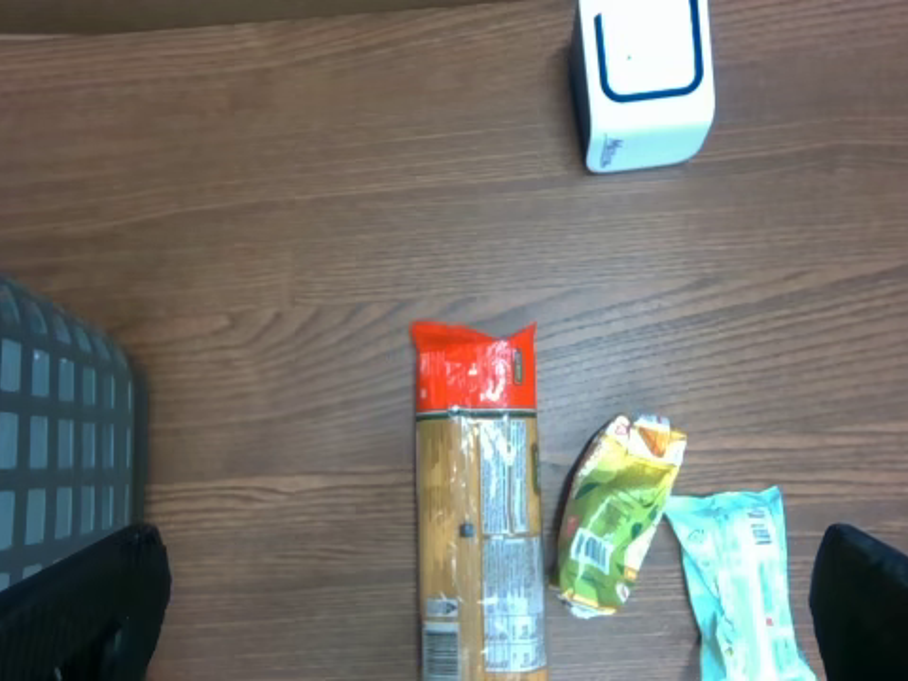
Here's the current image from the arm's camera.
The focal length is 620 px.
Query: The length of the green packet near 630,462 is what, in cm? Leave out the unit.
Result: 13.3
